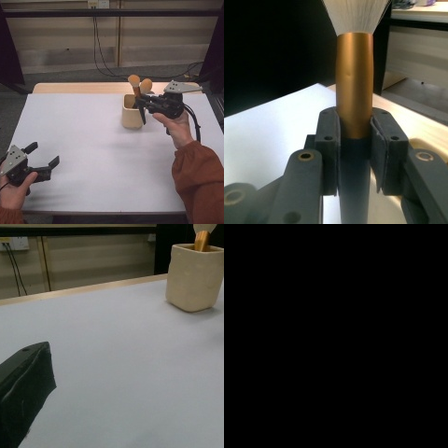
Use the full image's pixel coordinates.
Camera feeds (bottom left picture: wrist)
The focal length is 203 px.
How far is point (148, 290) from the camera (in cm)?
47.3
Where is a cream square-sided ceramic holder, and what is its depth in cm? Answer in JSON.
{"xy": [196, 277], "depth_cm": 34.0}
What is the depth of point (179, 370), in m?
0.244
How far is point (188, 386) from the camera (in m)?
0.223
